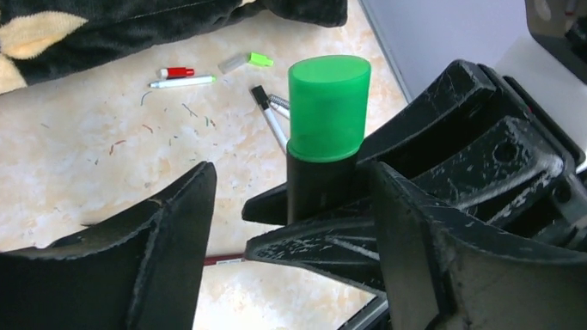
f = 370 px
**Question:** Is it true or false that the green cap at 327,78 lies on the side of the white pen at 209,78 opposite the right?
Options: true | false
**Answer:** false

**Question:** If the two objects were actually the same size, which would look smaller in the image, the white pen at 209,78 or the green cap at 327,78?
Options: the white pen | the green cap
**Answer:** the white pen

**Question:** If the photo were rotated 180 degrees, would the white pen at 209,78 be to the right or left of the green cap at 327,78?
Options: right | left
**Answer:** right

**Question:** Would an on-camera flash light the white pen at 209,78 less strongly than the green cap at 327,78?
Options: no | yes
**Answer:** yes

